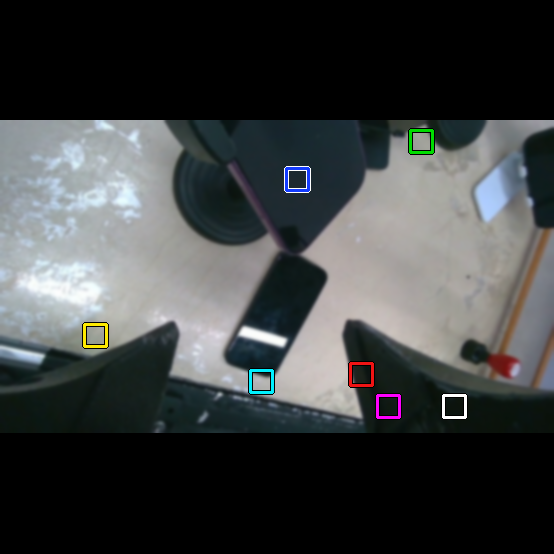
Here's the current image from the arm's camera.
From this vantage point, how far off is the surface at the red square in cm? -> 13.3
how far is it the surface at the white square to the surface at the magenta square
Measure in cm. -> 4.2
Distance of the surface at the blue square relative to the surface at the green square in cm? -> 33.1
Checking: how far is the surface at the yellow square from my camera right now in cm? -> 26.1
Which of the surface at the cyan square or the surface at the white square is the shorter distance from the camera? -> surface at the white square
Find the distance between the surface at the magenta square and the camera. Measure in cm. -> 10.4
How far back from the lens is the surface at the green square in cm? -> 36.9
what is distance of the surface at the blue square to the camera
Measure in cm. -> 12.8
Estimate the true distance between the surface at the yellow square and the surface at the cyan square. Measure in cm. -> 18.7
